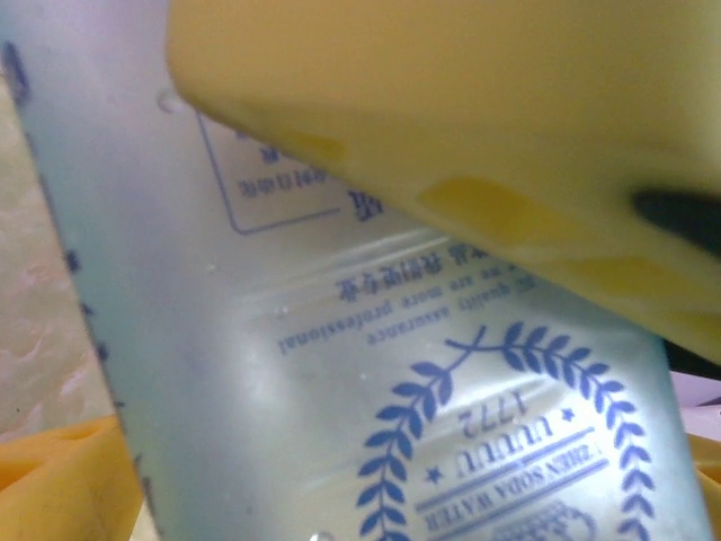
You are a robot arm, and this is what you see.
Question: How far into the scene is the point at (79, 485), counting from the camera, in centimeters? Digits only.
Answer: 7.3

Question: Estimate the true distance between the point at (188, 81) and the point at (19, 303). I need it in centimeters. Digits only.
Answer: 24.7

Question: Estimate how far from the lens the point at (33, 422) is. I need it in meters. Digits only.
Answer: 0.199

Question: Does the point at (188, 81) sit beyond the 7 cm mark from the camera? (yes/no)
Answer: No

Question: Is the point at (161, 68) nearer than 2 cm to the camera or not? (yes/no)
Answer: No

